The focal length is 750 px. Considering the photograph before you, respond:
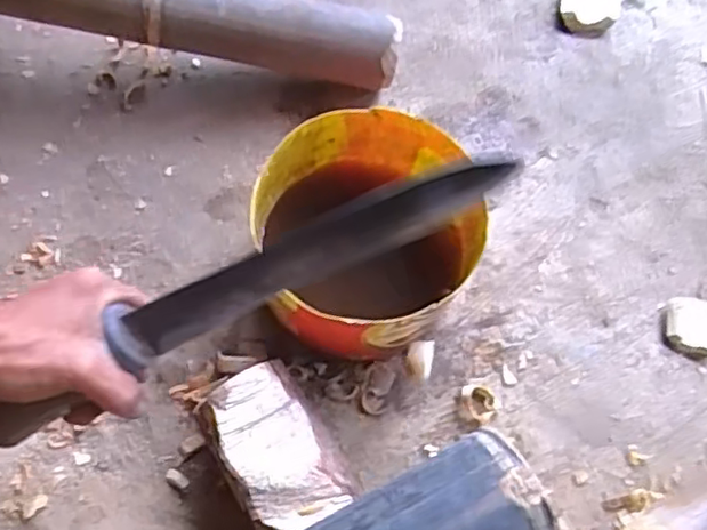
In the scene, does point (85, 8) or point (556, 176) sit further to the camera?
point (556, 176)

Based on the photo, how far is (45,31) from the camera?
60.8 cm

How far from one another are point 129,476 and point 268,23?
0.34m

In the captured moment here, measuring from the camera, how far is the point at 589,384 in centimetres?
54.4

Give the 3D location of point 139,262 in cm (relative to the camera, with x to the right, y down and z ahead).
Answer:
(-15.9, -0.2, 55.3)

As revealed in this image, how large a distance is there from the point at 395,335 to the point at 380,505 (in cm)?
12.0

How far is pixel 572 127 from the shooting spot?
622mm

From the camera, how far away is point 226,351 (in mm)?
532

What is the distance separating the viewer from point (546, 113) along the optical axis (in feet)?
2.05

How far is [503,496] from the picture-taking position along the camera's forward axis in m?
0.39

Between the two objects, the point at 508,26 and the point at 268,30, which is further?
the point at 508,26

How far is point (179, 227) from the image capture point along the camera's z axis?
0.56 m

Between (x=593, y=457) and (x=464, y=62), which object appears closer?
(x=593, y=457)

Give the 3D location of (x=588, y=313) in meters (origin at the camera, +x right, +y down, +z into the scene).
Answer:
(0.174, 0.036, 0.563)

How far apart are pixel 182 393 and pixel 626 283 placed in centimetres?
33.9

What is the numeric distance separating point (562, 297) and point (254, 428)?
25.4 cm

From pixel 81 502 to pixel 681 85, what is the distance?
1.869 feet

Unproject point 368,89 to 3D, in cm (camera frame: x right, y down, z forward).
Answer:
(1.2, -14.0, 59.9)

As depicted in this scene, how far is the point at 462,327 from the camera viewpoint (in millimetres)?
553

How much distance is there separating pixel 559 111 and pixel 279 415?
34.7 centimetres

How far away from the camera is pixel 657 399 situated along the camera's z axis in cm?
54.4
